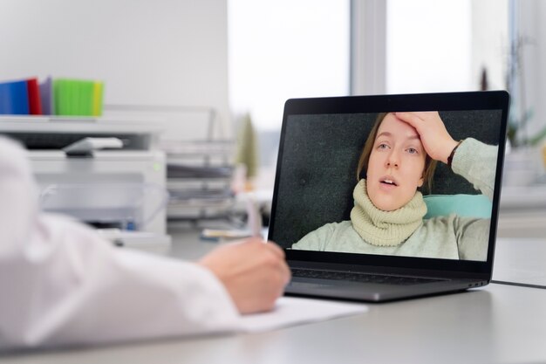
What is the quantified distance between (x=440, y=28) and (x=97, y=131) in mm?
1671

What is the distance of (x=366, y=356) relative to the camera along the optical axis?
628 mm

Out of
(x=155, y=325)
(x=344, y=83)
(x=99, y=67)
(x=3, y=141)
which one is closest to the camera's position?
(x=3, y=141)

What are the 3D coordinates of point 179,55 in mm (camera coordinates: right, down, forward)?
(-291, -393, 2662)

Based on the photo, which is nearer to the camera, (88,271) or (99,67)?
(88,271)

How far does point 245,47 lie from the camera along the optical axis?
2951 mm

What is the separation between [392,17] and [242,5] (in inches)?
25.0

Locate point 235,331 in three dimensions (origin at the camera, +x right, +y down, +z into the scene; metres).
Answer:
(-0.03, 0.12, 0.67)

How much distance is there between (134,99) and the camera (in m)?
2.61

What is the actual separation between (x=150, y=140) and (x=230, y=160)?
1.59 feet

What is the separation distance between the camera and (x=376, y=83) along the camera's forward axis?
125 inches

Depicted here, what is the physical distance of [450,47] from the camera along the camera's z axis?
3.37 m

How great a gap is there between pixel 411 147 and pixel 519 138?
2599 millimetres

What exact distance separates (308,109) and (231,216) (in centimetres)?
138

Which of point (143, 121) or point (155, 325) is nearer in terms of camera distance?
point (155, 325)

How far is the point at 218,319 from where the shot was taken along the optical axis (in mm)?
653

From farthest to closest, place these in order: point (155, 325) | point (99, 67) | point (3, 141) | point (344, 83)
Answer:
point (344, 83)
point (99, 67)
point (155, 325)
point (3, 141)

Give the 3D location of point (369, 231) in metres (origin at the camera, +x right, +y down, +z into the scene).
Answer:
(0.12, 0.06, 1.04)

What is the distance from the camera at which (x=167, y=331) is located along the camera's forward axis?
25.0 inches

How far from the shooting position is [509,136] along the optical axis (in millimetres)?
3389

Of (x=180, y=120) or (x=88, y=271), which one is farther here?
(x=180, y=120)

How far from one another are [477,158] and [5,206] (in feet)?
2.16

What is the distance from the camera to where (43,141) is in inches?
86.0
